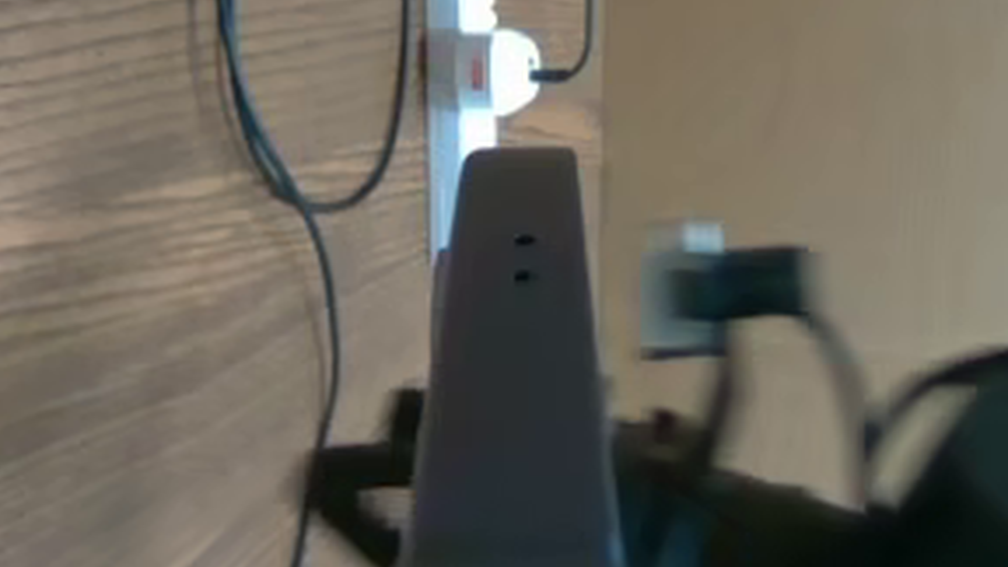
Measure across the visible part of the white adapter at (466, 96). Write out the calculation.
True size ≈ 6.4 cm
Endpoints: (428, 96), (533, 96)
Apparent size = 533 - 428 = 105 px
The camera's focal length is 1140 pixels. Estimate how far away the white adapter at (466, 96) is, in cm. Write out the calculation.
Depth = focal length * true size / apparent size = 1140 * 6.4 / 105 = 69.5 cm
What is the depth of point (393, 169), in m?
0.666
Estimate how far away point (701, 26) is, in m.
1.042
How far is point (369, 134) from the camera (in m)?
0.634
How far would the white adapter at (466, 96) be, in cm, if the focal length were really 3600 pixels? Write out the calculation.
Depth = focal length * true size / apparent size = 3600 * 6.4 / 105 = 219.4 cm
